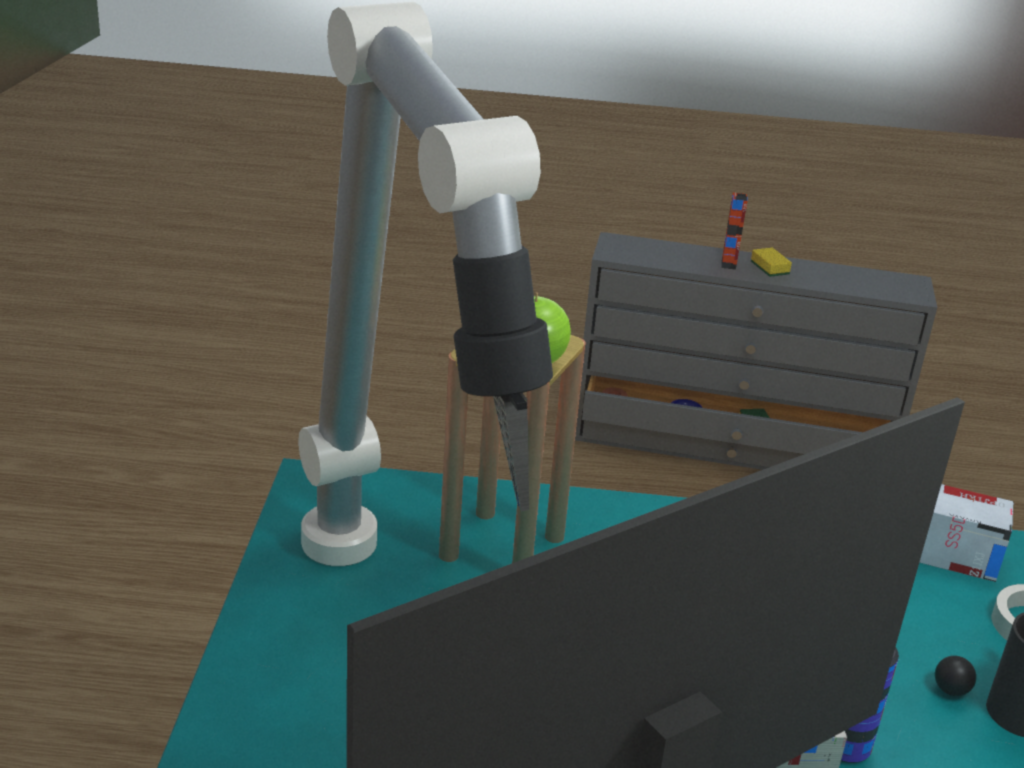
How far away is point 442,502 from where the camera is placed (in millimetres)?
1524

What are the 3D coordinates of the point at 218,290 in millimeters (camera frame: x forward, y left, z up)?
(4046, 903, 288)

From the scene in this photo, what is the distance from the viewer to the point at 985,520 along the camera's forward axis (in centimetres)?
157.4

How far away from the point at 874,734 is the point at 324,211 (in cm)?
359.2

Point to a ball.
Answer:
(955, 675)

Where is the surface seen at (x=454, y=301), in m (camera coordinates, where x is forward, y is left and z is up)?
(4.089, 0.179, 0.256)

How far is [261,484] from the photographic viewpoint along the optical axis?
125.33 inches

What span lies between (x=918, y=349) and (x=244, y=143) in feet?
9.70

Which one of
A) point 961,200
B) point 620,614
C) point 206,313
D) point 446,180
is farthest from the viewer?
point 961,200

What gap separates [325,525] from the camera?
1.53 metres

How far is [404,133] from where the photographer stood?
5.35 meters

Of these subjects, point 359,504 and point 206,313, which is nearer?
point 359,504

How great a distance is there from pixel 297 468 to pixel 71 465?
1.69 m

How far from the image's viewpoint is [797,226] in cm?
479.0

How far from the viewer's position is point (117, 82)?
5.65 meters

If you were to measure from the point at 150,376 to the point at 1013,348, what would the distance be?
2.58 metres

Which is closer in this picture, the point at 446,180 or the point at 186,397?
the point at 446,180

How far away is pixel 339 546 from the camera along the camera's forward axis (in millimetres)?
1520
